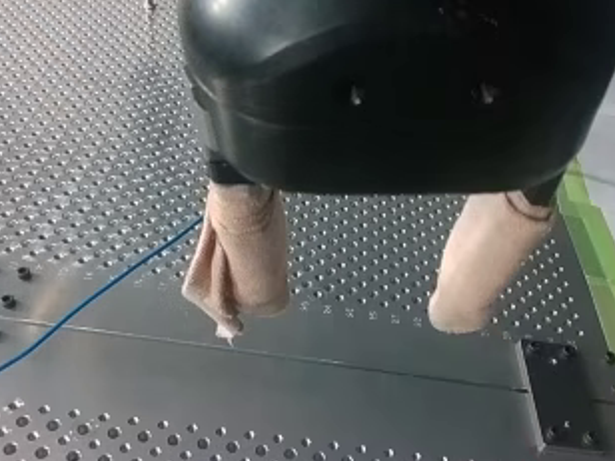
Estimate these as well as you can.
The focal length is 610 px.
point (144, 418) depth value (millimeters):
427
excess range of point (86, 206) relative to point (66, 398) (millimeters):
151
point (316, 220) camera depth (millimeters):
609
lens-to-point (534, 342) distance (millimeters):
514
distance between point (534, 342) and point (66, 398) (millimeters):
374
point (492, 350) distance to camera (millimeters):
512
